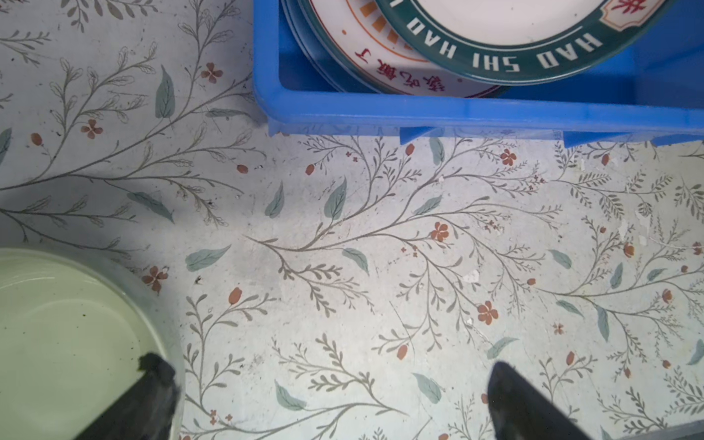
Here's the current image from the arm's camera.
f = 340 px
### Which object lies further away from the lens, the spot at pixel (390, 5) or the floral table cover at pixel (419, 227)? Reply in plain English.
The floral table cover at pixel (419, 227) is deeper.

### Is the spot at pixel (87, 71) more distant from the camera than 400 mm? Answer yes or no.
No.

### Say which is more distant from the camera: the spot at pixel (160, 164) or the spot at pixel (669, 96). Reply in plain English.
It would be the spot at pixel (669, 96).

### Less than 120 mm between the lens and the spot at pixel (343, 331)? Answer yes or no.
No.

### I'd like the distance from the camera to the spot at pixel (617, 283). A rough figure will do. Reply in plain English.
Its depth is about 327 mm.

